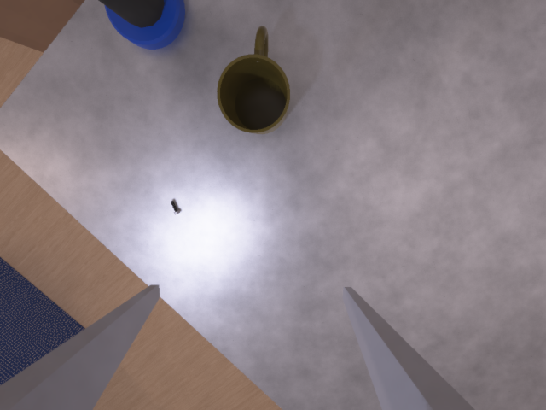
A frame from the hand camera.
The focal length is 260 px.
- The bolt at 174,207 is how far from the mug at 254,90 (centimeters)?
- ~19.6cm.
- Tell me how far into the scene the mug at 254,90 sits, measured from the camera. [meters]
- ~0.341m.
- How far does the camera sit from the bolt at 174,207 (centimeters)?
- ~38.1cm.
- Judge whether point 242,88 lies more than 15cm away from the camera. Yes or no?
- Yes.
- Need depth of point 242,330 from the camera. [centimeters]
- ~43.4cm.
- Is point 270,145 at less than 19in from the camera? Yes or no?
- Yes.
